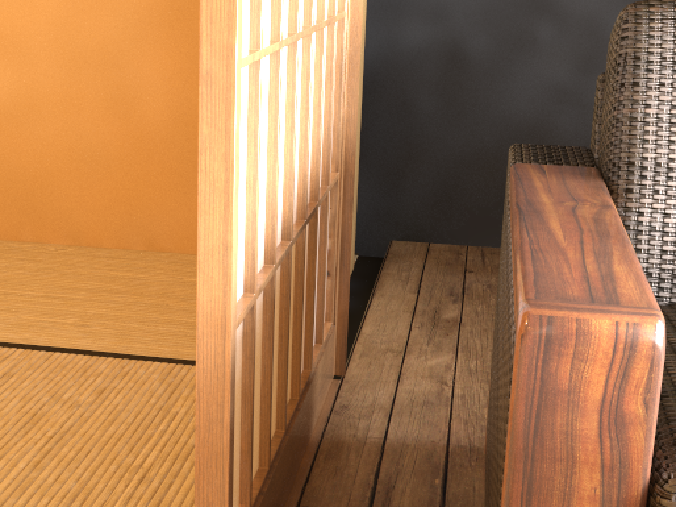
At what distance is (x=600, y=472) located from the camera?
1.06 m

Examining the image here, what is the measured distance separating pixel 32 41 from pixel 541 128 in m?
1.40

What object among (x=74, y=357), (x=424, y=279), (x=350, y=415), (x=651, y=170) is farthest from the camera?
(x=424, y=279)

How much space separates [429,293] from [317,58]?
44.8 inches

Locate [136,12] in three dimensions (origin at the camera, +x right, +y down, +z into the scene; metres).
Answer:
(-0.53, -0.63, 3.02)

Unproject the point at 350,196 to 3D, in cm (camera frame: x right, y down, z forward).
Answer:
(2, -11, 223)

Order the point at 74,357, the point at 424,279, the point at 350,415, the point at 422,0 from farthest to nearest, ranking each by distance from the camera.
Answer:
the point at 422,0
the point at 424,279
the point at 74,357
the point at 350,415

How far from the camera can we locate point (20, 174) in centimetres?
317

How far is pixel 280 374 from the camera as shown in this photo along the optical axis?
1733mm

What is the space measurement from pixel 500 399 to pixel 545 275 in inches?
10.2

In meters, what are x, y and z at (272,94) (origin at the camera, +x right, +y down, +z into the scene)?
(-0.08, -0.20, 1.49)

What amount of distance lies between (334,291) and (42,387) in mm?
590

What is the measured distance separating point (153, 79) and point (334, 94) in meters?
1.03

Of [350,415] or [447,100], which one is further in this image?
[447,100]

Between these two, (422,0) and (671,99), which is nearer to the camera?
(671,99)

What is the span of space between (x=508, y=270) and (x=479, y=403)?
33.1 inches

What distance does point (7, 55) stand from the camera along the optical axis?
122 inches

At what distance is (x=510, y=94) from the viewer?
128 inches

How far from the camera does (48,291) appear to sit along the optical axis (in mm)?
2774

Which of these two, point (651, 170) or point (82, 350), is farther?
point (82, 350)

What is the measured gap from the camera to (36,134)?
3135 mm

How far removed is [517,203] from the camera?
1.45m

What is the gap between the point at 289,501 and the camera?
1.80 metres
